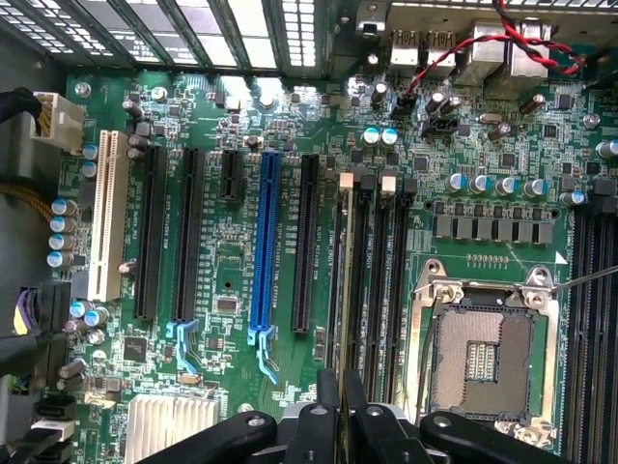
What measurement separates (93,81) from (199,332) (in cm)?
14.7

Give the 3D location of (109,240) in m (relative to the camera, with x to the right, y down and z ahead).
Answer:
(-0.100, 0.002, 0.190)

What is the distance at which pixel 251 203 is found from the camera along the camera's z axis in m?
0.20

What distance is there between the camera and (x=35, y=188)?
0.19 meters

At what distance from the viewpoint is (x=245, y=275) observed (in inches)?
7.95

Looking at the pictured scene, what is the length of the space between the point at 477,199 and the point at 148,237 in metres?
0.17

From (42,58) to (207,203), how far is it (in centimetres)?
11.2

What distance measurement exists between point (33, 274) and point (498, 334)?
24.4 cm

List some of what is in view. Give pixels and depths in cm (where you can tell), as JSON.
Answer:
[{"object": "board", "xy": [227, 280], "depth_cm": 20.2}, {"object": "square metal processor socket", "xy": [481, 360], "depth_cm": 19.7}, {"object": "ram", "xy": [345, 319]}]

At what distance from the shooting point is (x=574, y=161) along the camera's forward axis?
199mm

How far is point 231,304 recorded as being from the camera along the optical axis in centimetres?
20.2

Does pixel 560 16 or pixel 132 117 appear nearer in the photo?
pixel 560 16

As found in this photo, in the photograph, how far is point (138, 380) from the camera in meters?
0.20

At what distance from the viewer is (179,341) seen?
0.19m

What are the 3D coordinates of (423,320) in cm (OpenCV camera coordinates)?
(6.0, 4.4, 19.8)

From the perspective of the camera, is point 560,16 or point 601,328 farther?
point 601,328

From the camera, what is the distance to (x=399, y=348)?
0.20m

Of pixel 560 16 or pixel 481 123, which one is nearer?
pixel 560 16
